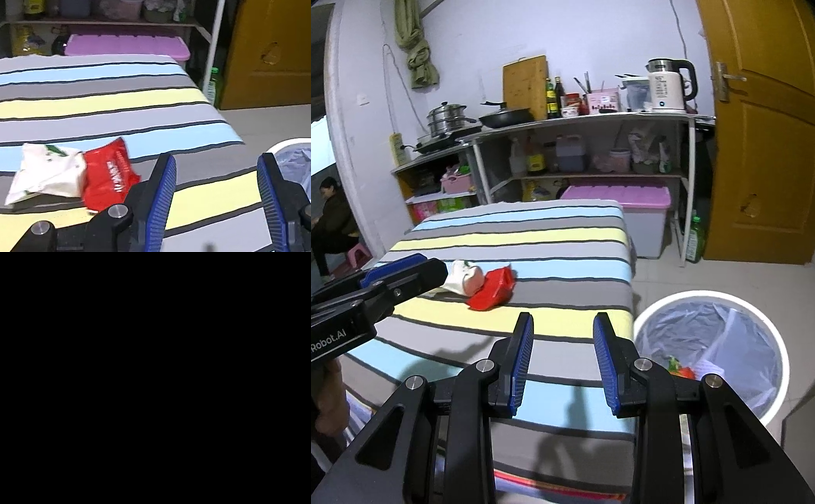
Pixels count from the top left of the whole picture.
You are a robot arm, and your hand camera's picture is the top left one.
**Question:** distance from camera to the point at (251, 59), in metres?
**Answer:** 1.183 m

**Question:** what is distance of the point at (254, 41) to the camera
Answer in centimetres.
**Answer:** 112.6 cm

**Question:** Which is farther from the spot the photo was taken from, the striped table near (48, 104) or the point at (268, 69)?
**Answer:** The point at (268, 69)

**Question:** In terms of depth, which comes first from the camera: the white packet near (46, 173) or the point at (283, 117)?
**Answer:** The white packet near (46, 173)

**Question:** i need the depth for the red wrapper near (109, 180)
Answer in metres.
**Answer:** 0.278 m

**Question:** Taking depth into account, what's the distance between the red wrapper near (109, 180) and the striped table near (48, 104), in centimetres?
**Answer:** 17.9 cm

